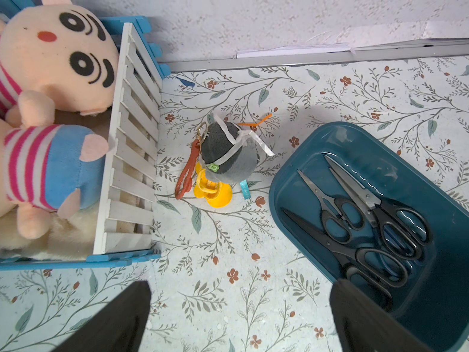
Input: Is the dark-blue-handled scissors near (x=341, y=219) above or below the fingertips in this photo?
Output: above
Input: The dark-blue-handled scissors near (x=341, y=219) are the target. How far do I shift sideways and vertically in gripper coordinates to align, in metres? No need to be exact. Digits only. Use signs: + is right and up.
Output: (0.14, -0.09)
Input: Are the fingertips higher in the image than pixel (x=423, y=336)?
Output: yes
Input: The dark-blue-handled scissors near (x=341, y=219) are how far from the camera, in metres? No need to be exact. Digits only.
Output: 0.28
